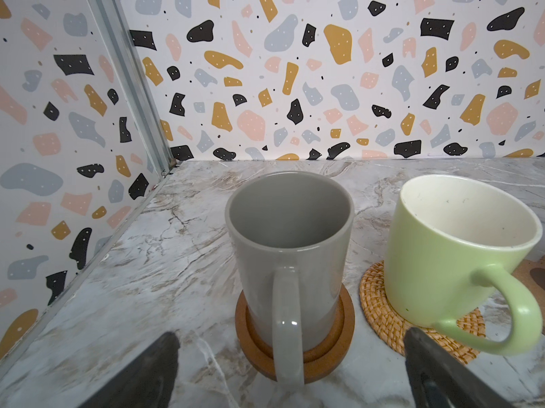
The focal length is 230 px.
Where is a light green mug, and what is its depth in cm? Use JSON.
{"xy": [465, 231], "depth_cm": 19.8}
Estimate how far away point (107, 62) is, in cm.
37.7
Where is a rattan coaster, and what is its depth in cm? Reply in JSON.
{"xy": [386, 320], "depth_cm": 21.0}
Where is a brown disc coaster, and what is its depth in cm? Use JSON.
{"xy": [322, 359], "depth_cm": 18.3}
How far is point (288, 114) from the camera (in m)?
0.460
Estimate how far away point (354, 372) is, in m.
0.183
